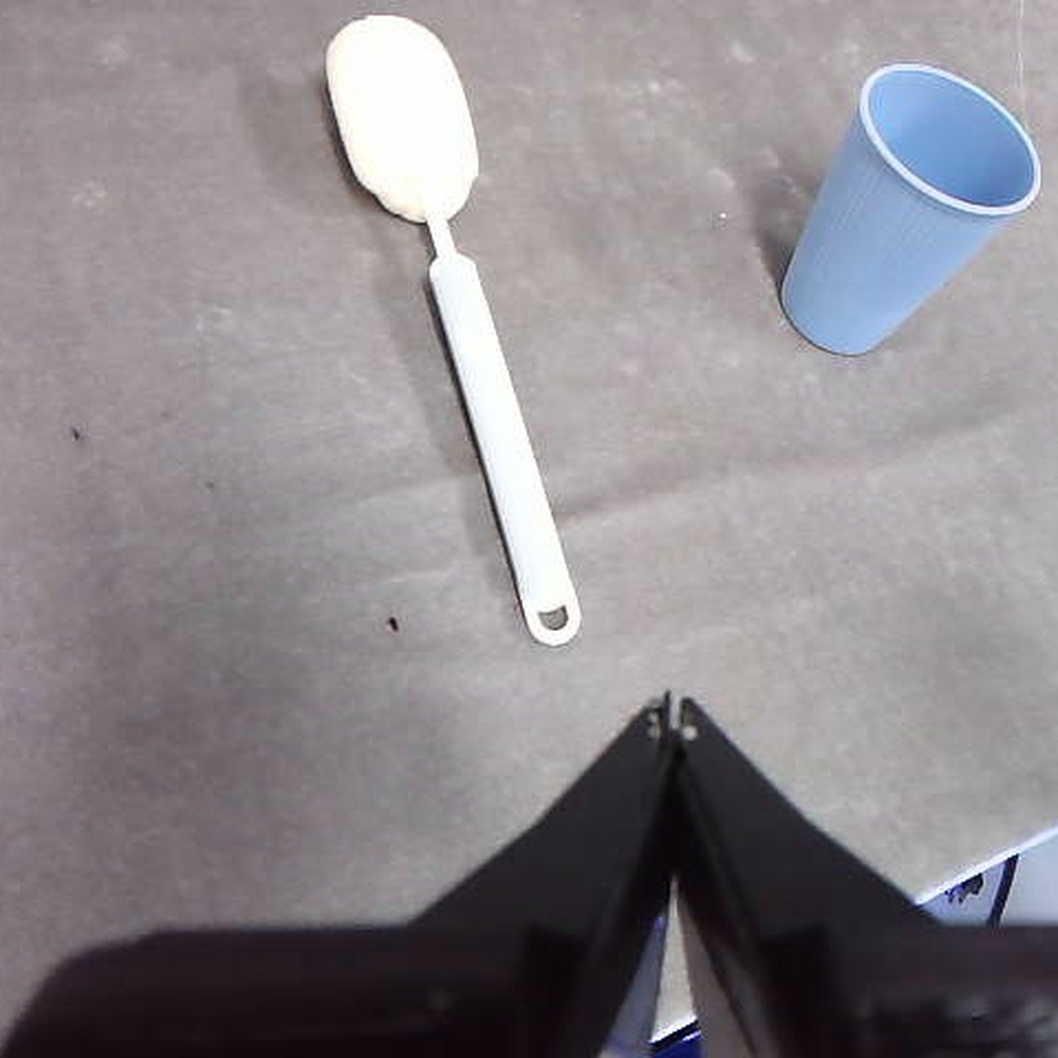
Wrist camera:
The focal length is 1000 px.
From the camera's view, is it untrue that the handle at pixel (505, 450) is not to the right of the cup at pixel (887, 241)?
Answer:
no
In a pixel editor, which arrow, right or left, would you hold to drag a marker placed on the handle at pixel (505, 450) over to the cup at pixel (887, 241)?
Answer:
right
